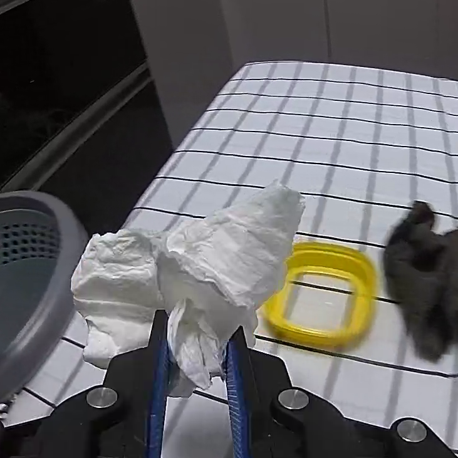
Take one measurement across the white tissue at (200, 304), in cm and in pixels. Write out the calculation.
Physical span ≈ 5.0 cm
Edges: (178, 228), (220, 370)
Span in the image = √((220 - 178)² + (370 - 228)²) = 148 px
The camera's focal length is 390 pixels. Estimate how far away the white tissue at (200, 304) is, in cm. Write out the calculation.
Distance from the camera = focal length · physical span / span in the image = 390 · 5.0 / 148 = 13.2 cm
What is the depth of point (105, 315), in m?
0.128
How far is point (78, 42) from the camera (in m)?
0.640
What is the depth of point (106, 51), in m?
0.715
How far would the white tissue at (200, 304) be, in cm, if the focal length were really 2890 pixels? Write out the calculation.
Distance from the camera = focal length · physical span / span in the image = 2890 · 5.0 / 148 = 97.6 cm
